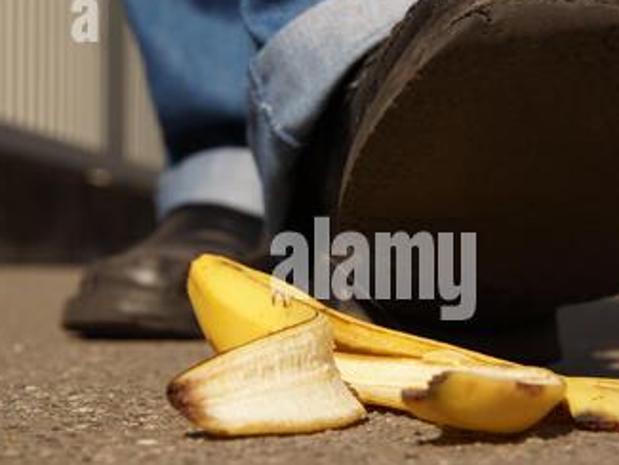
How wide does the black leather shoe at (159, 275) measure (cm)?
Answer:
9
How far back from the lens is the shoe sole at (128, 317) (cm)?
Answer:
142
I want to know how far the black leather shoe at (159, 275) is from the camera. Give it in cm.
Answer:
140
